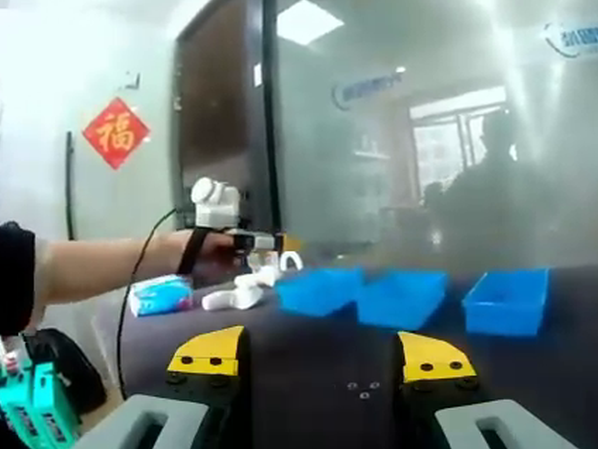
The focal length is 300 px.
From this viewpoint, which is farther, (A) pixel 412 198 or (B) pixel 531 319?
(A) pixel 412 198

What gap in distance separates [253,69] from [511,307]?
116.7 centimetres

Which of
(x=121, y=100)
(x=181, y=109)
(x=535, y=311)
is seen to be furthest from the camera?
(x=181, y=109)

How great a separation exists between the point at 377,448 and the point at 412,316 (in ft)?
0.809

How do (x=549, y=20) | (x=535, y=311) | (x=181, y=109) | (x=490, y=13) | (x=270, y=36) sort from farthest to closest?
(x=181, y=109) → (x=270, y=36) → (x=490, y=13) → (x=549, y=20) → (x=535, y=311)

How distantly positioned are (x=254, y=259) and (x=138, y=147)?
4.169 ft

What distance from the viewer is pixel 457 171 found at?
0.624 metres

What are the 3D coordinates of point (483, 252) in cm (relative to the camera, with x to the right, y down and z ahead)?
(43.0, 7.5, 60.9)

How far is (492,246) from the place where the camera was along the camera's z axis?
0.590 m

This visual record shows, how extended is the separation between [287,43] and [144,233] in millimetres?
1352

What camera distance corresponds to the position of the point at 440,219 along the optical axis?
67.8cm

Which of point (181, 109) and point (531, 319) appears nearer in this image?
point (531, 319)

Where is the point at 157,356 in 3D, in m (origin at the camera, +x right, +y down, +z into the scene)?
(-0.219, 0.206, 0.391)

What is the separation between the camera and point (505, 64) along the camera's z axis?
0.477 metres

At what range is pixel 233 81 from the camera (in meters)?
1.330

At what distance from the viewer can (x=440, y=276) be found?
497mm

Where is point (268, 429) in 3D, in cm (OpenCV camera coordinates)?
(-3.3, 19.5, 23.4)

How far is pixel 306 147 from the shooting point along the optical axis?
0.978 metres

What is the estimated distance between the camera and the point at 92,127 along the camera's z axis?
1.423m

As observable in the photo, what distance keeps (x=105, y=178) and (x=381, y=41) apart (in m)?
1.624

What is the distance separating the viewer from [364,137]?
31.71 inches

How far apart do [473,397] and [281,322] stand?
0.478 metres

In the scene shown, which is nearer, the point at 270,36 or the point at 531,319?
the point at 531,319
